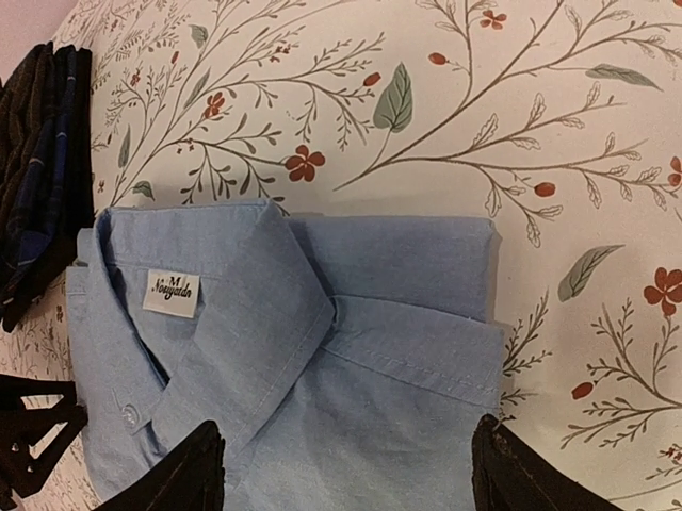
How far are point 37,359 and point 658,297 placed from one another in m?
0.501

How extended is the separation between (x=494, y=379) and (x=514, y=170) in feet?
0.250

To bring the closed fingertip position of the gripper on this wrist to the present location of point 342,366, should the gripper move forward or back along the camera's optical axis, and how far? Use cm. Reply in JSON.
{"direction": "forward", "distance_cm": 3.2}

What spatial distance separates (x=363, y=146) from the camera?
150 mm

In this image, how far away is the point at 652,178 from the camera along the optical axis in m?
0.102

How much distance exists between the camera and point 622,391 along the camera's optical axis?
103 mm

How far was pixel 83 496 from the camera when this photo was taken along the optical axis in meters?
0.258

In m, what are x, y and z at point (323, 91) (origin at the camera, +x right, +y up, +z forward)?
(-0.009, 0.076, 0.159)

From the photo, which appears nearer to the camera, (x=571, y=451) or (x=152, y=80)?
(x=571, y=451)

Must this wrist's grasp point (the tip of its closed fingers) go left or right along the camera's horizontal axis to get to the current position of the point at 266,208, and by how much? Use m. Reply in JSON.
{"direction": "left", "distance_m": 0.029}

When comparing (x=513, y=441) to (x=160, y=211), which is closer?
(x=513, y=441)

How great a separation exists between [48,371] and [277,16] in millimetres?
384

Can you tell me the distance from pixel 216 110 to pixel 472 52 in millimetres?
137

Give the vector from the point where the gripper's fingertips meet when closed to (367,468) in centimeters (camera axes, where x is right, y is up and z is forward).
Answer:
(0.8, -2.7, 2.4)

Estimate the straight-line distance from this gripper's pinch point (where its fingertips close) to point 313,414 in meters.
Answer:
0.033

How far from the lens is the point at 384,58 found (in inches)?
5.81

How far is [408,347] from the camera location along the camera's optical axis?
0.386 ft

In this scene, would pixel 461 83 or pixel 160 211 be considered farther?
pixel 160 211

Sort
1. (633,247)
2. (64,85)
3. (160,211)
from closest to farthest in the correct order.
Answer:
1. (633,247)
2. (160,211)
3. (64,85)

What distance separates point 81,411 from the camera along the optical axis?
0.202 m

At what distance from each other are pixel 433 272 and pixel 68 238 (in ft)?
0.815

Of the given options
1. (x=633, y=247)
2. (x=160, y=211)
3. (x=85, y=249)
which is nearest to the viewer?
(x=633, y=247)

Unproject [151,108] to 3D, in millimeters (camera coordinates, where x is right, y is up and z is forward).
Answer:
(-131, 100, 212)

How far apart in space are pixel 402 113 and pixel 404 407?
0.375ft

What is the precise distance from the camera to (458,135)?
0.134 metres

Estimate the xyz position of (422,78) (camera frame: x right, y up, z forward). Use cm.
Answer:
(3.4, 7.5, 14.0)

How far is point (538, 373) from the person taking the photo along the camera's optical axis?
0.387ft
